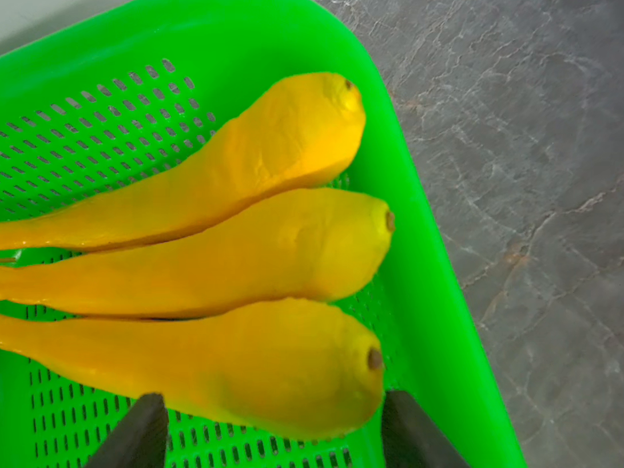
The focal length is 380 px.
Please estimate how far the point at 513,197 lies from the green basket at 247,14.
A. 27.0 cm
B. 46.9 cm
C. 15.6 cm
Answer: C
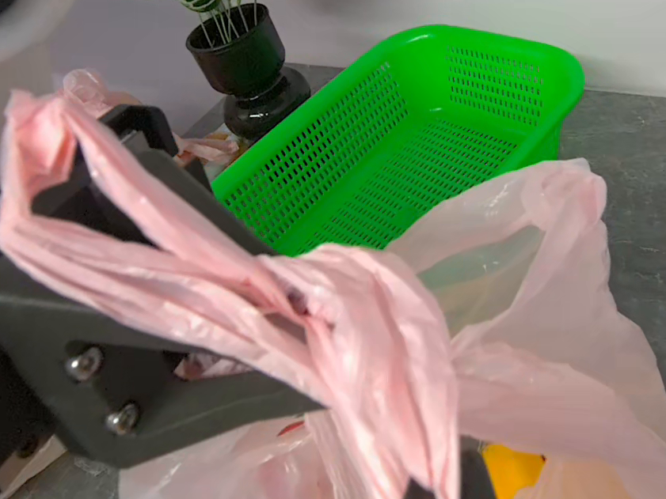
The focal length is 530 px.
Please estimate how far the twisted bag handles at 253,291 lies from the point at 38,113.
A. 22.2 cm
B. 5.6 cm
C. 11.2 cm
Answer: B
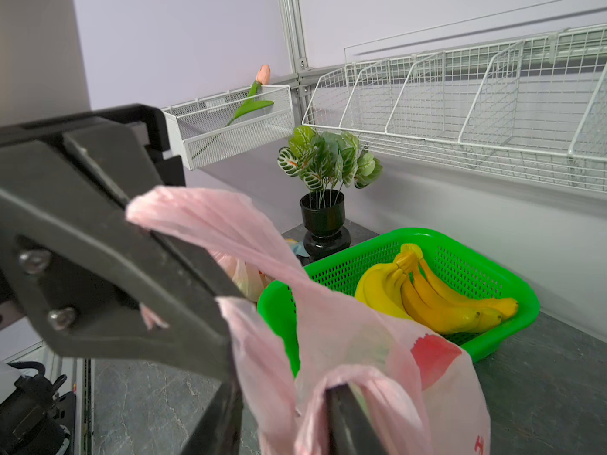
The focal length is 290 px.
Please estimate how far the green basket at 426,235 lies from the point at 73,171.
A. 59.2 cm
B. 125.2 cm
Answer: A
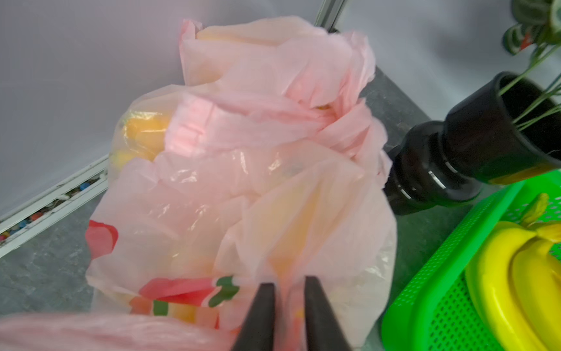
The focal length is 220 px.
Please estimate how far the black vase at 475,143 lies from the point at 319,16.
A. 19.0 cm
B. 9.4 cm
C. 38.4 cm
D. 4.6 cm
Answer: C
